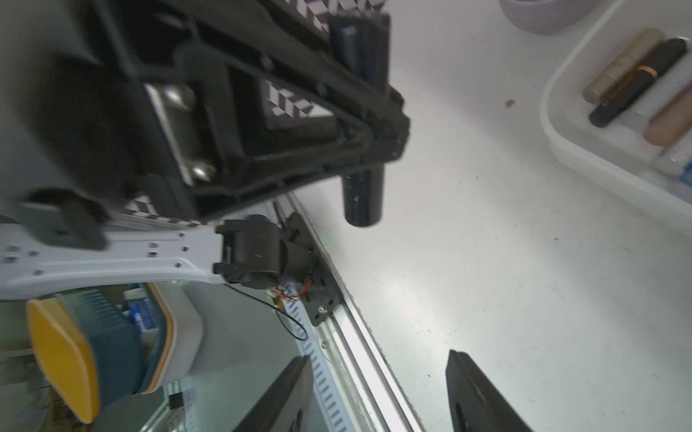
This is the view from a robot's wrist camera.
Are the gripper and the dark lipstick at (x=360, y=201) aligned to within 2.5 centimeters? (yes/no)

No

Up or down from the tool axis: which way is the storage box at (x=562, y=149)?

Up

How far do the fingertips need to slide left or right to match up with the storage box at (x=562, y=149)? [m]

Right: 0.172 meters

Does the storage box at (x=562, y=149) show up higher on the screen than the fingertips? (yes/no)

Yes

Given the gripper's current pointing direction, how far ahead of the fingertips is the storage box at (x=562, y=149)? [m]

Around 0.160 meters

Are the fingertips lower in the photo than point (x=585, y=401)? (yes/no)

No

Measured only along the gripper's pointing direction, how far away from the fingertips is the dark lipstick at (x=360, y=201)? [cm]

Around 4.3 centimeters

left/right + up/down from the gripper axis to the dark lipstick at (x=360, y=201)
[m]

Left: 0.005 meters, up: 0.047 meters

